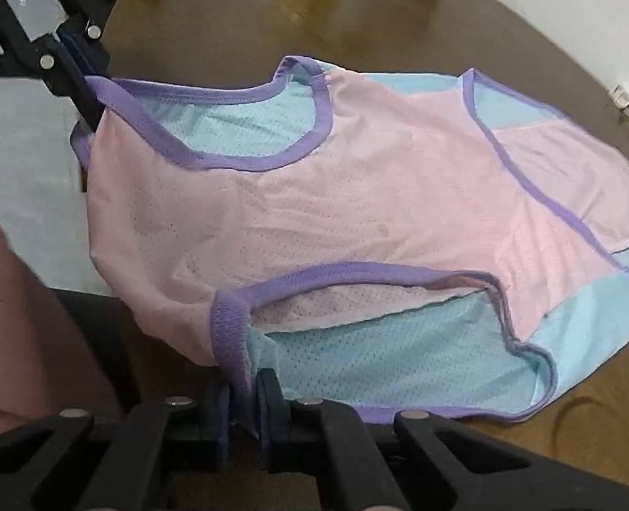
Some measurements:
Of the spot at pixel column 554, row 180 and the spot at pixel column 423, row 70, the one in front from the camera's view is the spot at pixel column 554, row 180.
Of the spot at pixel column 253, row 74 and the spot at pixel column 416, row 6, the one in front from the camera's view is the spot at pixel column 253, row 74.
Of the spot at pixel column 600, row 264 and the spot at pixel column 126, row 130, the one in front from the camera's view is the spot at pixel column 126, row 130.
The camera sees the spot at pixel column 186, row 383 at a depth of 19 cm.
A string stretched from the spot at pixel column 600, row 264 to the spot at pixel column 423, row 70 would measure 25 cm.
